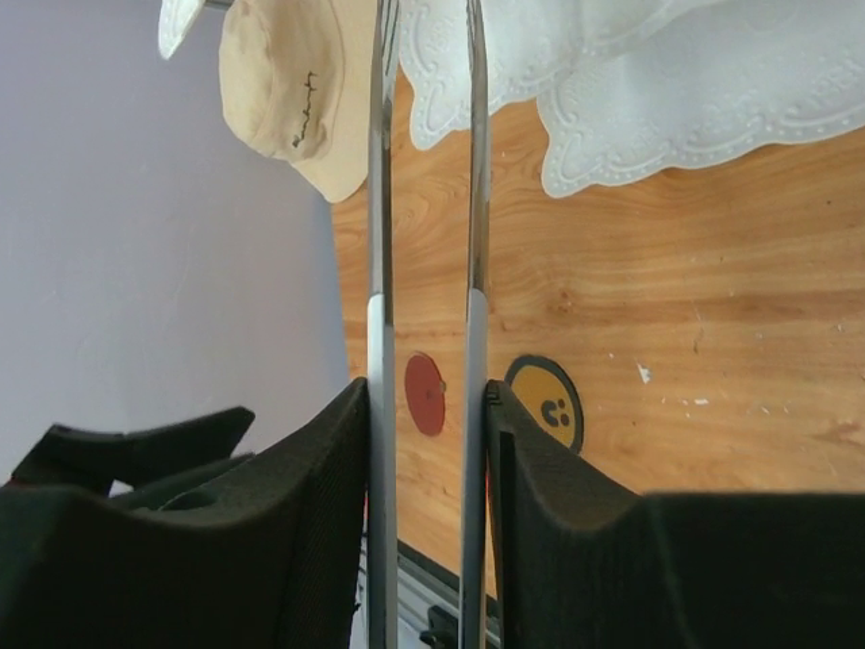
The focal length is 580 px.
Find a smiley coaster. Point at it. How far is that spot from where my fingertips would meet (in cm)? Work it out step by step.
Where the fingertips would meet: pixel (432, 397), depth ≈ 14.9 cm
Smiley coaster: pixel (538, 379), depth ≈ 45.8 cm
Forward = object depth - fingertip depth = 45.8 - 14.9 = 30.9 cm
Right of the fingertips ≈ 7.1 cm
Down from the fingertips ≈ 2.6 cm
Total distance = √(forward² + right² + down²) = √(30.9² + 7.1² + 2.6²) = 31.8 cm
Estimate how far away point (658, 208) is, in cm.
35.1
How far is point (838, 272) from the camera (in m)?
0.273
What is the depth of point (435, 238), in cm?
56.1
